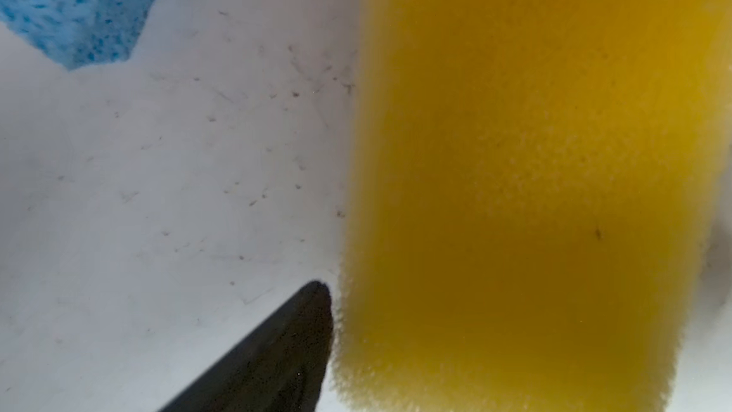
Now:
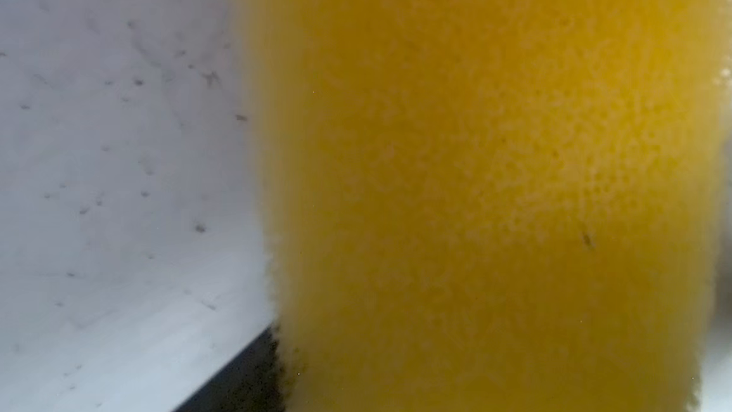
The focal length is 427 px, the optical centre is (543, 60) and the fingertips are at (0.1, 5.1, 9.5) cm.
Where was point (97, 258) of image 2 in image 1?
[261, 243]
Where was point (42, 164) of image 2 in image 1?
[222, 165]
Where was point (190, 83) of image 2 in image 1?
[334, 93]
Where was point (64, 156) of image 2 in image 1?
[238, 158]
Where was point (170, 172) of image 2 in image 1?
[317, 167]
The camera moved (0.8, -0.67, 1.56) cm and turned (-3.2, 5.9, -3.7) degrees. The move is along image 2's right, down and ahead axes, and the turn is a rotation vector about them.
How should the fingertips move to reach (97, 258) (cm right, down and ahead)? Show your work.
Match in image 1: (261, 243)
Lens distortion: small
Without the rotation = (261, 243) rotated by (3.2, -5.9, 3.7) degrees = (189, 208)
Shift in x = 189 - 97 = 92 px
Pixels from centre = 189 - 543 = -354 px
Depth = (focal length * move right - pixels from centre * move ahead) / shift = (427 * 0.8 - (-354) * 1.56) / 92 = (341.6 - (-552.24)) / 92 = 893.84 / 92 = 9.7 cm
Right of the camera: about -10.2 cm
Down from the camera: about 4.2 cm
Offset = (right, down, depth) - fingertips = (-10.2, 4.2, 9.7) - (0.1, 5.1, 9.5) = (-10.3, -0.9, 0.2) cm
Is that point where the fingertips would close? no
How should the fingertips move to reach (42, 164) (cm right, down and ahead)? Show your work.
Match in image 1: (222, 165)
Lens distortion: small
Without the rotation = (222, 165) rotated by (3.2, -5.9, 3.7) degrees = (145, 124)
Shift in x = 145 - 42 = 103 px
Pixels from centre = 145 - 543 = -398 px
Depth = (focal length * move right - pixels from centre * move ahead) / shift = (427 * 0.8 - (-398) * 1.56) / 103 = (341.6 - (-620.88)) / 103 = 962.48 / 103 = 9.3 cm
Right of the camera: about -10.9 cm
Down from the camera: about 2.1 cm
Offset = (right, down, depth) - fingertips = (-10.9, 2.1, 9.3) - (0.1, 5.1, 9.5) = (-11.0, -3.0, -0.2) cm
Is that point where the fingertips would close? no
